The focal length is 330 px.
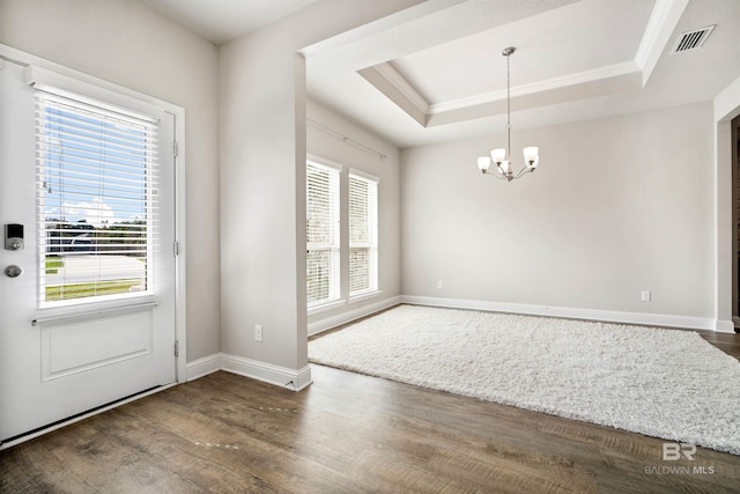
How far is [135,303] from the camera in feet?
7.73

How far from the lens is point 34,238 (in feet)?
6.23

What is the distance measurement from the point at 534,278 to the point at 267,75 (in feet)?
14.8

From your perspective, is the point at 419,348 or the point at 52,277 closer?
the point at 52,277

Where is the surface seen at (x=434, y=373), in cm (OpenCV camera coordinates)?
(55, 107, 278)

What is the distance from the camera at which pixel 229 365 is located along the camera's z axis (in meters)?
2.87

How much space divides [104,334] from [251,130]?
1.86 metres

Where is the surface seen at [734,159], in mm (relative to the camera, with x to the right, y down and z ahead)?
(4340, -1046, 3877)

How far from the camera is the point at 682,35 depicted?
262cm

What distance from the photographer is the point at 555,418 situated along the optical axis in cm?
208

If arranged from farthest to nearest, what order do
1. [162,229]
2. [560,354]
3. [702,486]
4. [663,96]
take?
[663,96]
[560,354]
[162,229]
[702,486]

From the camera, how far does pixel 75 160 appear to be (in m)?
2.05

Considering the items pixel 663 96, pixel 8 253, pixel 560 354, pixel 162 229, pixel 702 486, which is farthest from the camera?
pixel 663 96

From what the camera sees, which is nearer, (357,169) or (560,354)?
(560,354)

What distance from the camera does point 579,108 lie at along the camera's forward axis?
419 cm

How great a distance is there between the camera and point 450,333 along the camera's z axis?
3.93 metres

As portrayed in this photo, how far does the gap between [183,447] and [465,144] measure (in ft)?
17.4

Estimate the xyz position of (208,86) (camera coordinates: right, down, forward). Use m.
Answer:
(-1.43, -1.42, 2.88)

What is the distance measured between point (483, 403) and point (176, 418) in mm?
2062

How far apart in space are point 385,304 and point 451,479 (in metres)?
4.01

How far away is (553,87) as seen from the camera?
160 inches

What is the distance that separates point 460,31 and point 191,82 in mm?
2211

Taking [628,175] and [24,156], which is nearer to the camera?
[24,156]
